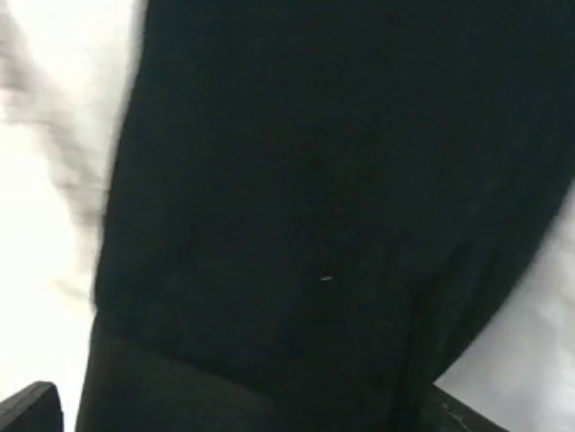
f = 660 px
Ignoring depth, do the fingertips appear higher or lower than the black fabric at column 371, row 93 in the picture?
lower
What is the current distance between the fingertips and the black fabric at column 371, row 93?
around 7.1 centimetres
